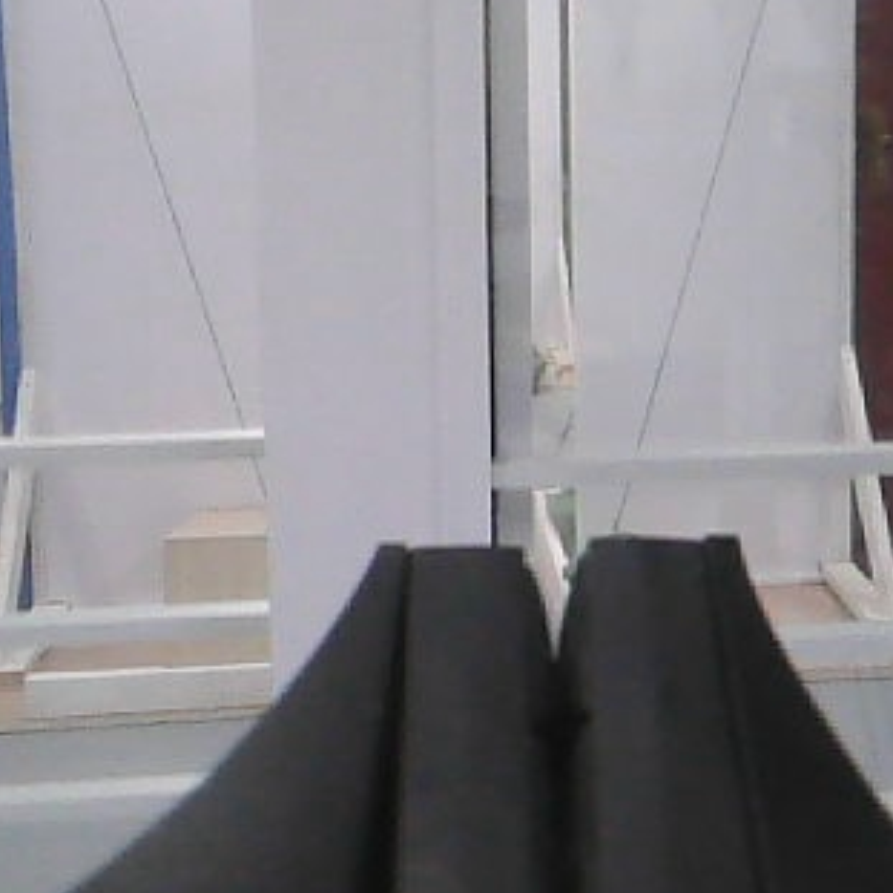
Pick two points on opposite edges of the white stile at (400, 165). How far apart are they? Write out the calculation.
Physical size ≈ 7.8 cm
Opposite edges: (259, 169), (486, 163)
Apparent size = √((486 - 259)² + (169 - 163)²) = 227 px
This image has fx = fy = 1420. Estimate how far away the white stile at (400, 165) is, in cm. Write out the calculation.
Depth = focal length × physical size / apparent size = 1420 × 7.8 / 227 = 48.8 cm
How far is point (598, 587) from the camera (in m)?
0.10
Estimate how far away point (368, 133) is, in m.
0.47
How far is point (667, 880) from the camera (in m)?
0.08
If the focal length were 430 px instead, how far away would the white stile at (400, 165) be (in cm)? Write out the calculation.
Depth = focal length × physical size / apparent size = 430 × 7.8 / 227 = 14.8 cm
